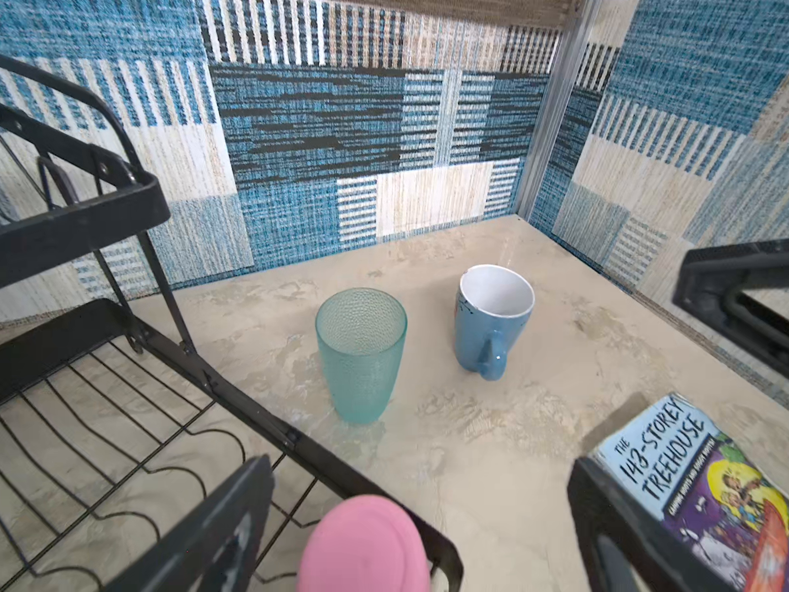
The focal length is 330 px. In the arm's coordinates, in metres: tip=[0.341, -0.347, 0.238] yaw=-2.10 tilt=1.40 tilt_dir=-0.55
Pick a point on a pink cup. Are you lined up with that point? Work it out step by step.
Pink cup: pixel (362, 543)
Where the gripper would land if lowered straight down: (397, 577)
Gap right in the picture ≈ -0.017 m
Gap up in the picture ≈ 0.011 m
Picture right, in the arm's axes = (cos(yaw), sin(yaw)) = (cos(-2.10), sin(-2.10)) = (-0.505, -0.863)
Picture up, in the arm's axes = (-sin(yaw), cos(yaw)) = (0.863, -0.505)
Move = gap right · picture right + gap up · picture up = -0.017 · (-0.505, -0.863) + 0.011 · (0.863, -0.505) = (0.018, 0.009) m
New position = tip + move = (0.341, -0.347) + (0.018, 0.009) = (0.359, -0.338) m
Length of the move = √(0.018² + 0.009²) = 0.02012 m
Lined up (within 0.02 m)? 0.02012 ≥ 0.02, so no
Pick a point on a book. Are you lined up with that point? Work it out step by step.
Book: pixel (707, 492)
Where the gripper would land if lowered straight down: (397, 577)
Gap right in the picture ≈ 0.282 m
Gap up in the picture ≈ 0.088 m
Picture right, in the arm's axes = (cos(yaw), sin(yaw)) = (cos(-2.10), sin(-2.10)) = (-0.505, -0.863)
Picture up, in the arm's axes = (-sin(yaw), cos(yaw)) = (0.863, -0.505)
Move = gap right · picture right + gap up · picture up = 0.282 · (-0.505, -0.863) + 0.088 · (0.863, -0.505) = (-0.066, -0.288) m
New position = tip + move = (0.341, -0.347) + (-0.066, -0.288) = (0.275, -0.635) m
Length of the move = √((-0.066)² + (-0.288)²) = 0.295 m
Lined up (within 0.02 m)? 0.295 ≥ 0.02, so no
